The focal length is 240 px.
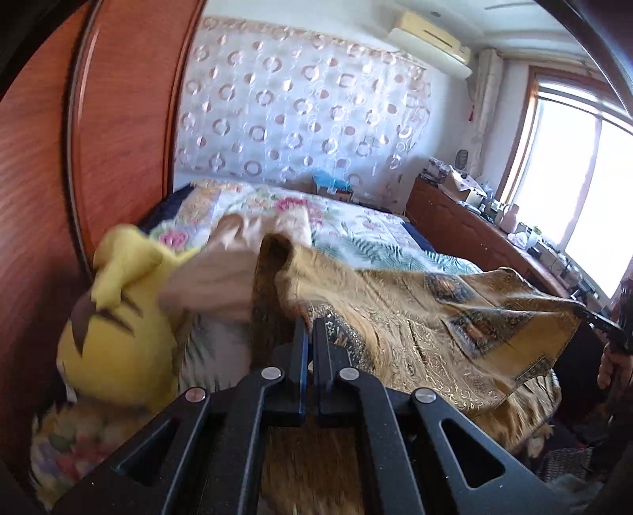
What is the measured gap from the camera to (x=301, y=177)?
205.8cm

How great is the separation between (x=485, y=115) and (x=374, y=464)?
102.70 inches

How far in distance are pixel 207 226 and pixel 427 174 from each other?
2.104 metres

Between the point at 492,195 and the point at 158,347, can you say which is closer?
the point at 158,347

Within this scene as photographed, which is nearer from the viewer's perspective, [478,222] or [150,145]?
[150,145]

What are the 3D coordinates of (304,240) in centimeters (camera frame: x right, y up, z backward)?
(-0.8, 4.2, -38.8)

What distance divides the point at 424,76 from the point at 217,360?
254.2 cm

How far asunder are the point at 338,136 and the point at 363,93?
46.7cm

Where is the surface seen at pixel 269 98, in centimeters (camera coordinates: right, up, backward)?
(-32.4, 134.5, -160.8)

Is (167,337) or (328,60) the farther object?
(328,60)

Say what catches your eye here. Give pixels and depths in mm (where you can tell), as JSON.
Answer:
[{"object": "mustard-gold patterned garment", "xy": [415, 317]}, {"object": "floral bedspread", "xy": [356, 226], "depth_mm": 1311}, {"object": "beige cloth", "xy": [222, 281], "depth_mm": 286}, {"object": "reddish wooden wardrobe", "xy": [79, 158]}, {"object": "yellow plush toy", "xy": [118, 337], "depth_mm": 276}]

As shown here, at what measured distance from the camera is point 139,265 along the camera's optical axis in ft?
1.219

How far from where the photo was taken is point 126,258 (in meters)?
0.351

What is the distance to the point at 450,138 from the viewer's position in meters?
1.932

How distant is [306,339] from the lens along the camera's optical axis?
105 millimetres

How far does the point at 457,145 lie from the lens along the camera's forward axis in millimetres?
1977

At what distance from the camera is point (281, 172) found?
2.007 metres

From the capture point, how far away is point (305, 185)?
2104 mm
